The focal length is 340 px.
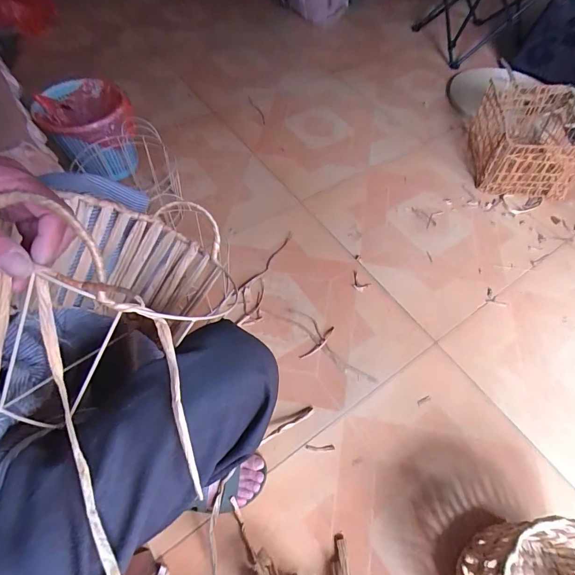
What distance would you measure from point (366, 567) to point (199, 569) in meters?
0.304

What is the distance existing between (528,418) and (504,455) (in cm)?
11.0

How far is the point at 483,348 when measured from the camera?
0.815 m

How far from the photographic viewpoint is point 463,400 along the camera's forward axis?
78.3 cm

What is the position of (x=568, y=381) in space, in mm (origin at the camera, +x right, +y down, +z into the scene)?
(674, 226, 795)

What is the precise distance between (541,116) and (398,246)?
81.6 centimetres

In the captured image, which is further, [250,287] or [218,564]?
[250,287]

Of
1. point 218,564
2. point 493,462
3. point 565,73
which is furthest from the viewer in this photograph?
point 565,73

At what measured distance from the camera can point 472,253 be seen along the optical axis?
0.991 meters

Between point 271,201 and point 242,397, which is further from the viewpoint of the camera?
point 271,201

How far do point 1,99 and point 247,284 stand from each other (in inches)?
27.60

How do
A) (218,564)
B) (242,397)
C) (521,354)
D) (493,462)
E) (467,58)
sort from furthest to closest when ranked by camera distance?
(467,58) → (521,354) → (493,462) → (218,564) → (242,397)

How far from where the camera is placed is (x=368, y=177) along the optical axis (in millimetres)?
1114

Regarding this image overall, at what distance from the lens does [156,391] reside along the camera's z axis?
1.028 feet

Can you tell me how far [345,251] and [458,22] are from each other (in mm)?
1531

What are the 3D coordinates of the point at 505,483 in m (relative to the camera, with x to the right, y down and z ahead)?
(0.446, 0.401, 0.684)

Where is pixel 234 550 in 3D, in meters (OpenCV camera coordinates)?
(-0.097, 0.489, 0.643)

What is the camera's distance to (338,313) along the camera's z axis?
2.887 feet

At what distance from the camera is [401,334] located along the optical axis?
2.781 ft

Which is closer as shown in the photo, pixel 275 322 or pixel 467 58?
pixel 275 322

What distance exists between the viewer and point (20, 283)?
283 mm

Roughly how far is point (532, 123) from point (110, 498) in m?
1.609

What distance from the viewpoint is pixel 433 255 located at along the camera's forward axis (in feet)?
3.274
